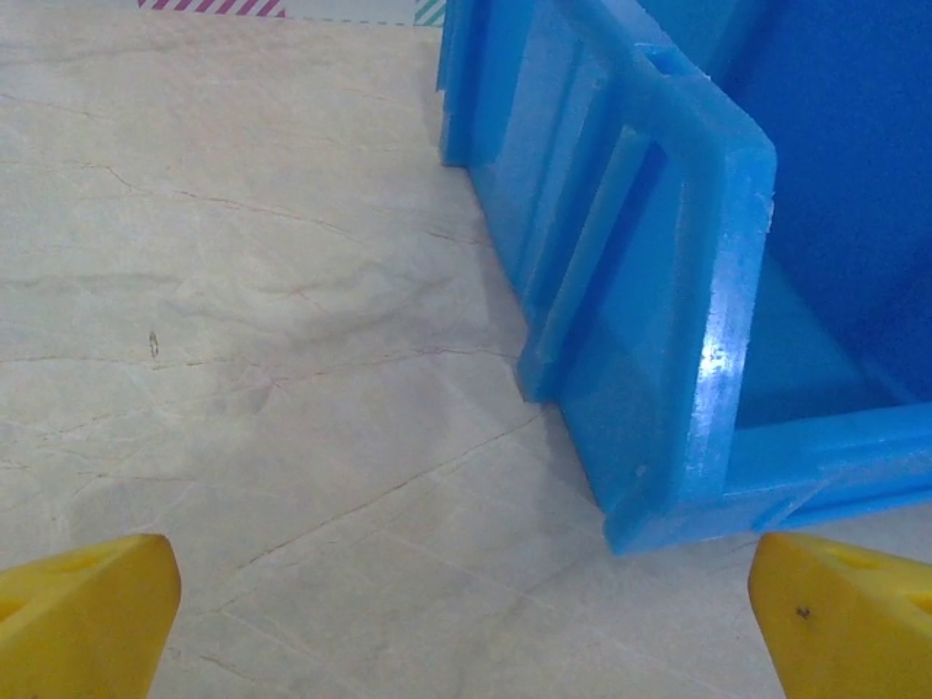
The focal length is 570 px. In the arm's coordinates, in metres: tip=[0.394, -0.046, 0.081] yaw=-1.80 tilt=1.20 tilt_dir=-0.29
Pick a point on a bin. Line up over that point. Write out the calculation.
Bin: pixel (619, 166)
Going straight down, the gripper lands at: (421, 667)
Gap right in the image: about 0.029 m
Gap up in the image: about 0.074 m
Image right, in the arm's axes = (cos(yaw), sin(yaw)) = (cos(-1.80), sin(-1.80)) = (-0.227, -0.974)
Image up, in the arm's axes = (-sin(yaw), cos(yaw)) = (0.974, -0.227)
Move = gap right * image right + gap up * image up = 0.029 * (-0.227, -0.974) + 0.074 * (0.974, -0.227) = (0.065, -0.045) m
Goal = tip + move = (0.394, -0.046) + (0.065, -0.045) = (0.459, -0.091) m
Length of the move = sqrt(0.065^2 + (-0.045)^2) = 0.079 m
Lined up already (within 0.02 m)? 0.079 >= 0.02, so no
